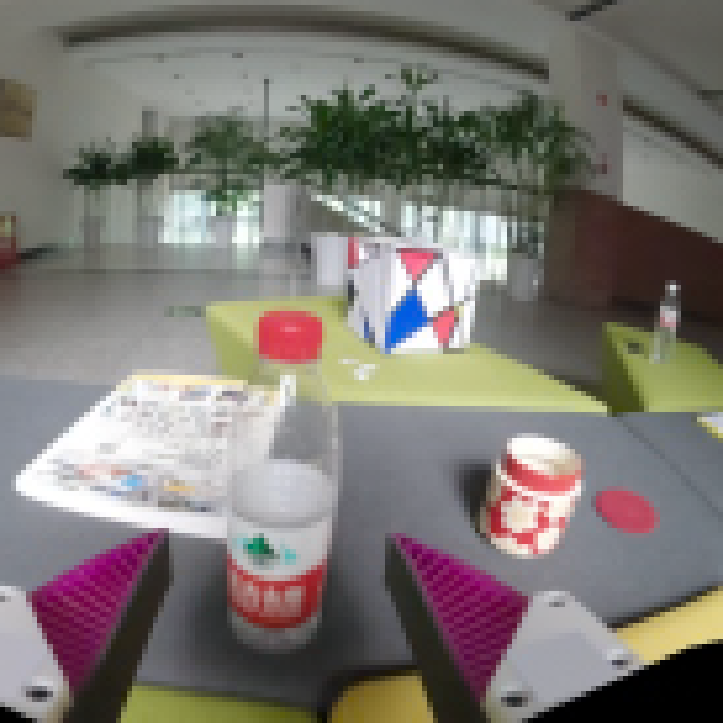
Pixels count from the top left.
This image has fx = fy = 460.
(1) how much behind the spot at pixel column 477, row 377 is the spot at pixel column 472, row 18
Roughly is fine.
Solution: Roughly 3.0 m
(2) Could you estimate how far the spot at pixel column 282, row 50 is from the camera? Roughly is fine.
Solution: Roughly 5.4 m
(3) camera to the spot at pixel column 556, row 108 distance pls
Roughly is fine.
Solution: Roughly 3.3 m
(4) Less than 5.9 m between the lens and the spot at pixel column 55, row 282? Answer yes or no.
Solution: Yes
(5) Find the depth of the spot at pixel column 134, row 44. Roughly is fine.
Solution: Roughly 4.6 m
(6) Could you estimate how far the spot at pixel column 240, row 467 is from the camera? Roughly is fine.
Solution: Roughly 0.2 m
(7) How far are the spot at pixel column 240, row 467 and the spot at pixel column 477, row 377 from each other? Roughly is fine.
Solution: Roughly 0.7 m
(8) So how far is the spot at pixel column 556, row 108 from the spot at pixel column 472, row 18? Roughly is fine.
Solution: Roughly 1.7 m
